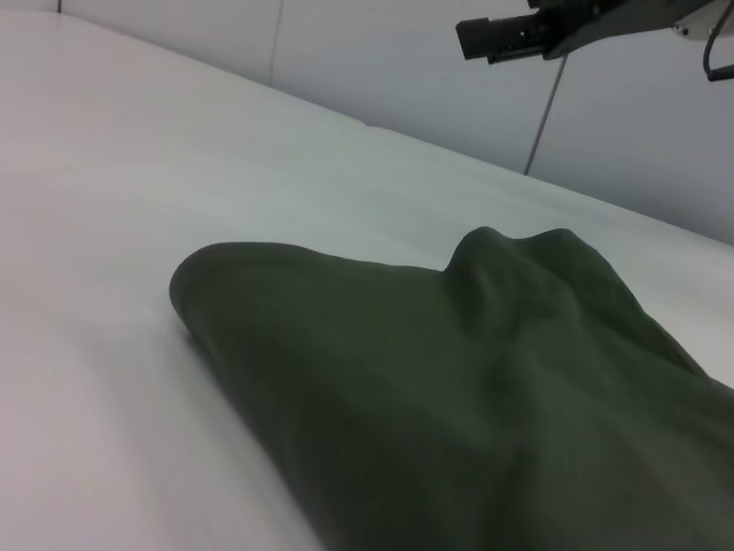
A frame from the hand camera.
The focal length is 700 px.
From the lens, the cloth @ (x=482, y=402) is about 30.2 cm away.
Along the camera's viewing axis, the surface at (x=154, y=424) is 26.6 cm out.
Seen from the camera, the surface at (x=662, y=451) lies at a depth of 31.0 cm.
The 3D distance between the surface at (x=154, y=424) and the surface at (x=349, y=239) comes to 24.8 cm.
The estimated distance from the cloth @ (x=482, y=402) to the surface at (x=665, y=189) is 58.4 cm.
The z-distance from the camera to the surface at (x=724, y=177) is 75.7 cm.
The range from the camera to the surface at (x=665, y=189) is 78.6 cm.
